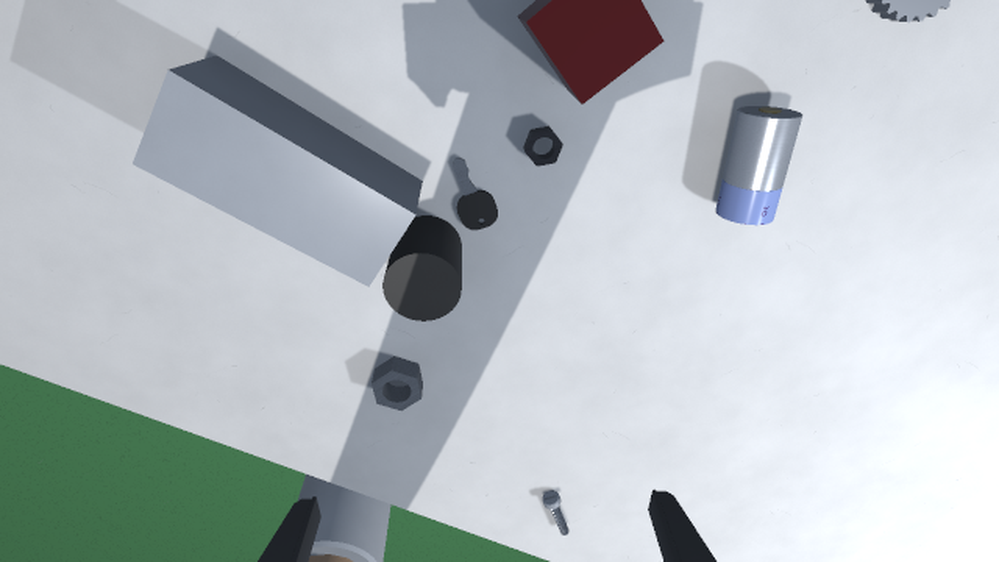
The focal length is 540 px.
Comparing distances from the fingertips to the bolt at 553,501 and to the battery at 757,164, the shorter one belongs to the battery.
The arm's lateral step to align the jaws with the nut at 395,392 is 7 centimeters left.
Along the gripper's pointing direction, the key at 473,200 lies ahead of the fingertips by 22 centimeters.
To be in line with the block at 277,167, the fingertips should slide 10 centimeters left.
To touch the nut at 547,156, the robot must shift its gripper 4 centimeters right, 2 centimeters up and 22 centimeters forward.
For a straight-on approach to the block at 590,39, shift the end effector 5 centimeters right and 8 centimeters up.
With respect to the fingers, the cylinder at 425,270 is located on the left.
Centering the tool tip on the surface at 998,195 calls for a sideways translation of 33 centimeters right.
